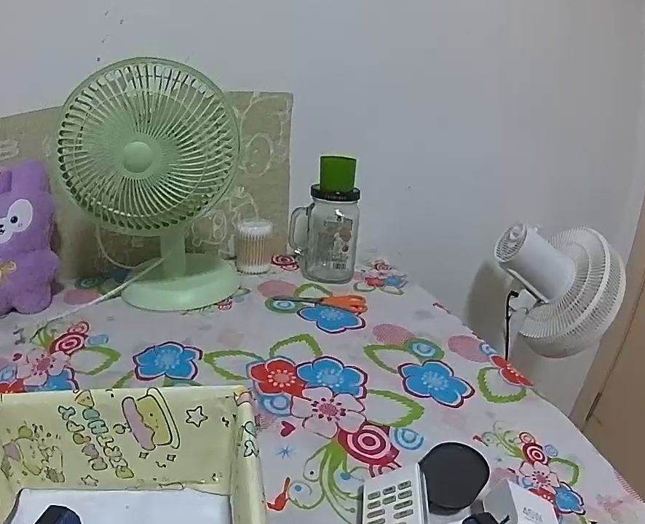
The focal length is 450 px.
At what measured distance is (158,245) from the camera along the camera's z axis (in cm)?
69.6

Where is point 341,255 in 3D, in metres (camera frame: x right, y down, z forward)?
(0.028, -0.009, 0.662)

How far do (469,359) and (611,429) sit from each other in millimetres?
1078

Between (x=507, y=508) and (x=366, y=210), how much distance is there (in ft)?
2.042

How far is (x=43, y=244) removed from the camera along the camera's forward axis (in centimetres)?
54.5

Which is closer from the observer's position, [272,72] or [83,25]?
[83,25]

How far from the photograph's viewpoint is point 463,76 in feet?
2.570

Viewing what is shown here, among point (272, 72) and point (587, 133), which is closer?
point (272, 72)

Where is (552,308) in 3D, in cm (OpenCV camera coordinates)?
(45.8, 6.6, 80.6)

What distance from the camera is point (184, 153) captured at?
460mm

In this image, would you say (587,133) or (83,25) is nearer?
(83,25)

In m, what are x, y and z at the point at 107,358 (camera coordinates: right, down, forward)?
(-0.235, 0.098, 0.442)

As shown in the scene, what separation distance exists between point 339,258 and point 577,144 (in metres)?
0.723

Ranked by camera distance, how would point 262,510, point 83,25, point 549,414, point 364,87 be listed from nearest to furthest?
point 262,510, point 549,414, point 83,25, point 364,87

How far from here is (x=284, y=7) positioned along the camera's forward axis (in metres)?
0.635

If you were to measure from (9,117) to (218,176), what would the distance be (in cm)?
36.7

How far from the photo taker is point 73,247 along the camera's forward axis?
637mm

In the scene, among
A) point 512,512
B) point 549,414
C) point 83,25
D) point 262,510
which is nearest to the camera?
point 262,510

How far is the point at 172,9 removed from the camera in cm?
57.6

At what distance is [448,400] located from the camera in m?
0.425

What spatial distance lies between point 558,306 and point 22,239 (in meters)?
0.919

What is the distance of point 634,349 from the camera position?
43.48 inches

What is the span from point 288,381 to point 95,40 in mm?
561
